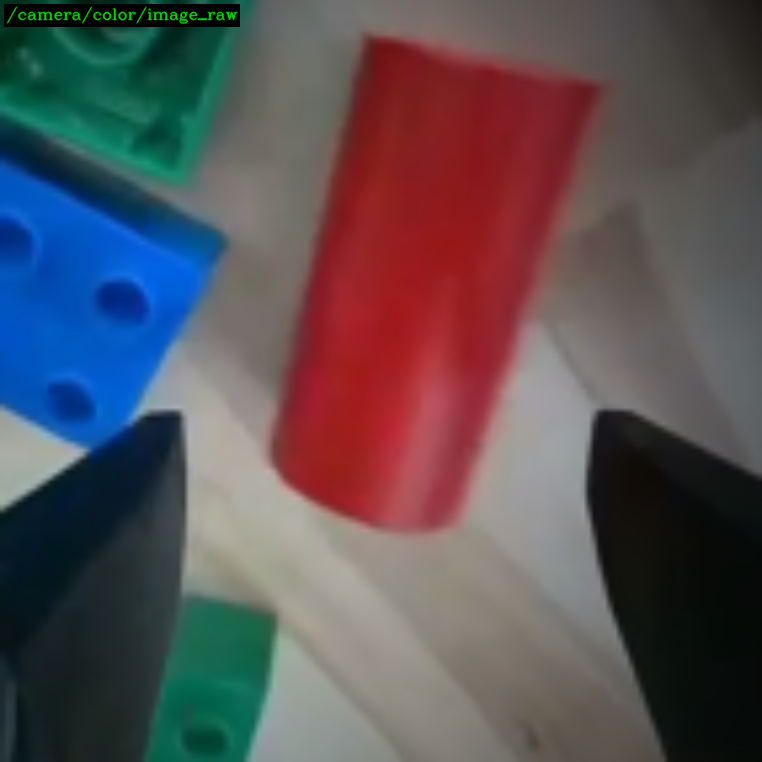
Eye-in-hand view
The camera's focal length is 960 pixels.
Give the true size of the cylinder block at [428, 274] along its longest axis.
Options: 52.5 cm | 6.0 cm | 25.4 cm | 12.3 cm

6.0 cm

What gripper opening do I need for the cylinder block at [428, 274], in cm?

2.8 cm

